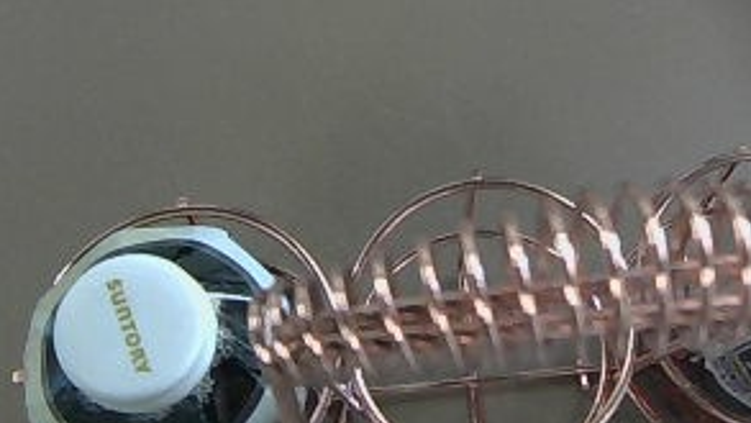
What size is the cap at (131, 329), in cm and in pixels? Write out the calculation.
Real span: about 3.1 cm
Edge pixels: (80, 278), (190, 389)
Apparent span = sqrt((190 - 80)^2 + (389 - 278)^2) = 156 px
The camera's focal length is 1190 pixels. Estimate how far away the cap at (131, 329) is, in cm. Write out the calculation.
Distance from the camera = focal length * real span / apparent span = 1190 * 3.1 / 156 = 23.6 cm
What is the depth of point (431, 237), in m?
0.47
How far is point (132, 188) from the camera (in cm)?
47.0
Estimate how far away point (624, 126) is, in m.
0.50
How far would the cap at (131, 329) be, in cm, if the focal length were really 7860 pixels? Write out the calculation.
Distance from the camera = focal length * real span / apparent span = 7860 * 3.1 / 156 = 156.2 cm
